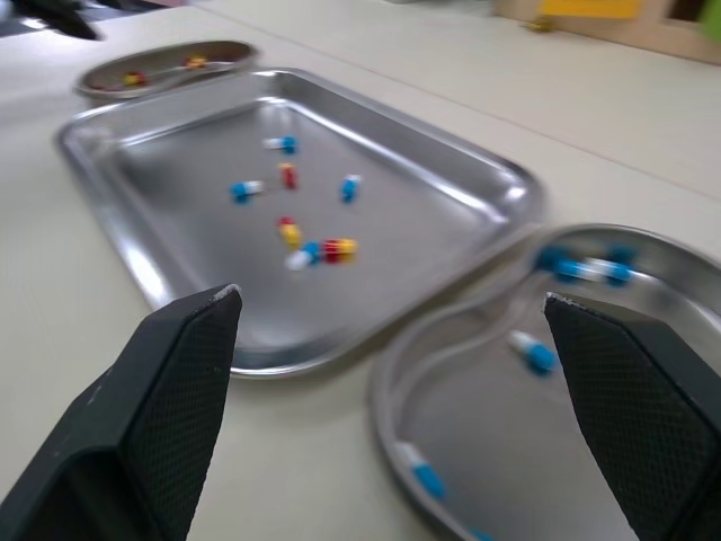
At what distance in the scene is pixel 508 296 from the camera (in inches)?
7.97

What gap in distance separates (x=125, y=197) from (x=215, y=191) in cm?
5.8

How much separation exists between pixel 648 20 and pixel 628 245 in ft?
1.458

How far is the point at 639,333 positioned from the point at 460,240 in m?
0.189

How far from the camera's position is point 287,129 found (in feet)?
1.245

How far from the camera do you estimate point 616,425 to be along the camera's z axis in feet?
0.246

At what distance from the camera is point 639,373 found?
0.228ft

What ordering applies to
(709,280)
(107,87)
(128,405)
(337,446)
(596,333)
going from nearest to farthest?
(128,405), (596,333), (337,446), (709,280), (107,87)

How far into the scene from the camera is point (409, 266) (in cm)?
24.4

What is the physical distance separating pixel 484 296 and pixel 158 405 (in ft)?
0.527

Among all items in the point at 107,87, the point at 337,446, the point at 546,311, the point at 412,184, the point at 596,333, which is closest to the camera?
the point at 596,333

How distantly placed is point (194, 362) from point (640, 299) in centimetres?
21.5

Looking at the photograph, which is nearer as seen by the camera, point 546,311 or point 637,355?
point 637,355

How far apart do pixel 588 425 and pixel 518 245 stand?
17.6 centimetres

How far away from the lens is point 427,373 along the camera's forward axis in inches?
6.72

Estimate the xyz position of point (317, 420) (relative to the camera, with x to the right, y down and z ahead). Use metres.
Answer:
(-0.017, 0.058, 0.172)

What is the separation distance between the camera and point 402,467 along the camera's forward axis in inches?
5.70

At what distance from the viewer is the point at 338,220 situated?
10.92 inches

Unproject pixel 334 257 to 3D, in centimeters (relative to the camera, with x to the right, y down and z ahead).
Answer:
(-1.5, -0.8, 24.8)

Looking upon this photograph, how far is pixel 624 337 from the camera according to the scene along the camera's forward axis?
0.074m

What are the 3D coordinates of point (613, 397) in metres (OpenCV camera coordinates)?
(0.044, 0.022, 0.076)

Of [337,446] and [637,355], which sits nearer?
[637,355]

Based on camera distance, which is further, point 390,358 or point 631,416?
point 390,358
